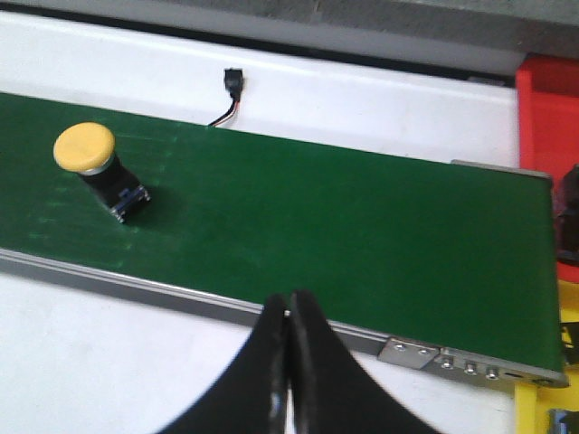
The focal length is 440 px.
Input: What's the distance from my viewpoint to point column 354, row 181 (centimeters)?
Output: Its depth is about 35.3 cm.
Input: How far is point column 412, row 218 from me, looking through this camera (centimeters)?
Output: It's about 33.6 cm away.
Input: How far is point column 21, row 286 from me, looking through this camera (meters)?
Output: It's roughly 0.394 m from the lens.
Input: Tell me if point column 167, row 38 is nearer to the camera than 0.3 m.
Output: no
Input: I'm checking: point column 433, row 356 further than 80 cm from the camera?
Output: no
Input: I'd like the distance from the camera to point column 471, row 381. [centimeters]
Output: I'd say 34.3 cm.
